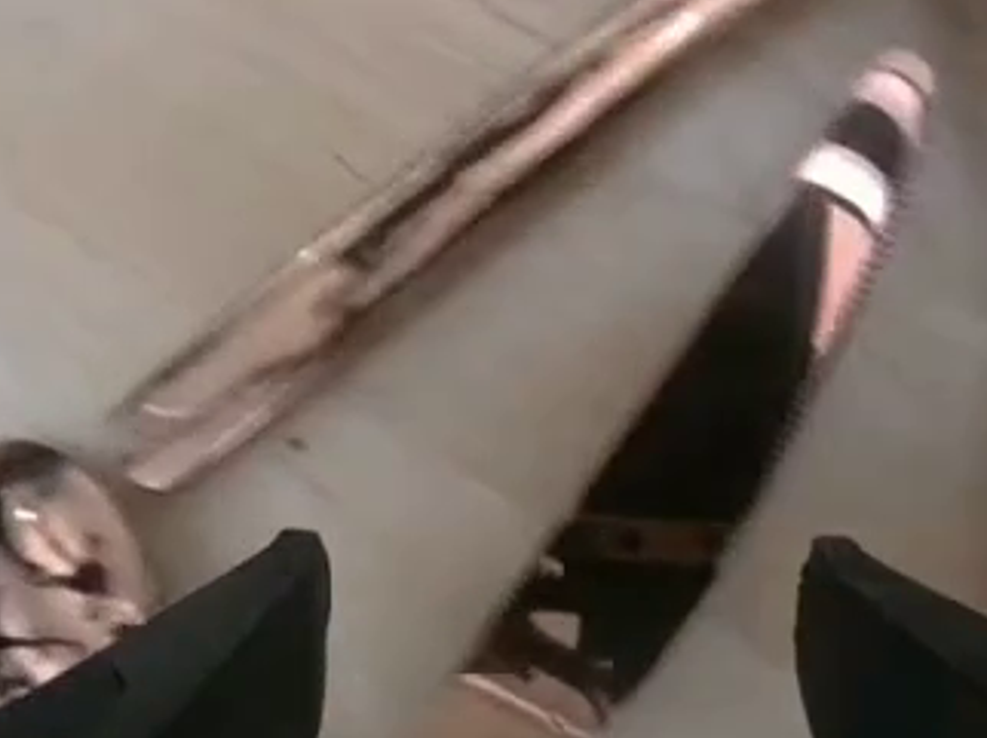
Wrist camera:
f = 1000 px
**Tell me how much farther the gripper must advance to line up with the knife at (666, 503). (Unit: cm) No need to be exact.**
1 centimetre

**Does reaching the knife at (666, 503) mean moving the hand left or right?**
right

